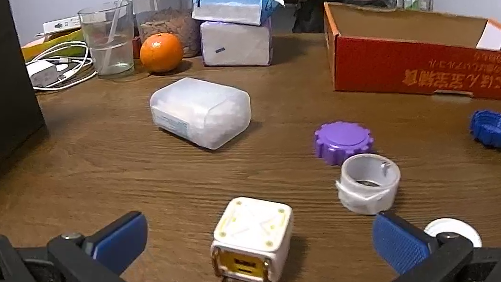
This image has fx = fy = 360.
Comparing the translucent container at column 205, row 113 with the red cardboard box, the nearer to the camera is the translucent container.
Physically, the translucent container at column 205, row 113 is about 4.0 inches in length.
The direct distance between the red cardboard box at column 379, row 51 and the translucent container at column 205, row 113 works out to 8.6 inches.
